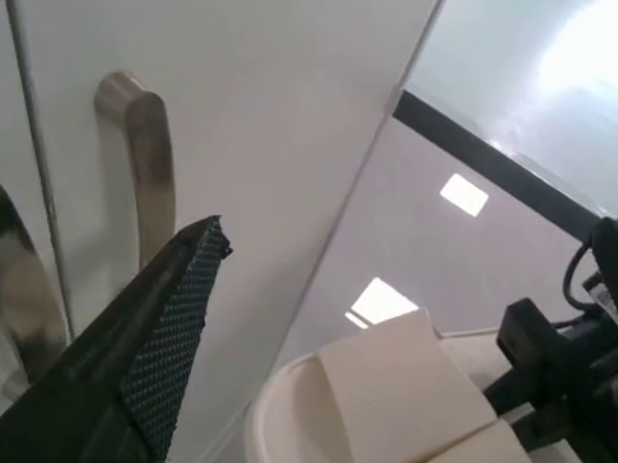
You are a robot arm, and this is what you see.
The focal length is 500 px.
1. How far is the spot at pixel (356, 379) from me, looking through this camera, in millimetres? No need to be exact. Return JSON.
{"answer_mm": 261}
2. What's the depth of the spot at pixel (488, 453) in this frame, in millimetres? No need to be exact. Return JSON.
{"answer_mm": 222}
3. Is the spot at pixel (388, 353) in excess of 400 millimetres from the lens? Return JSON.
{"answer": false}
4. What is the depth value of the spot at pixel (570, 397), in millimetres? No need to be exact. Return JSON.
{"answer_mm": 244}
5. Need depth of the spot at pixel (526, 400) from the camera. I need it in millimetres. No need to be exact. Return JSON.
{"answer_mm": 260}
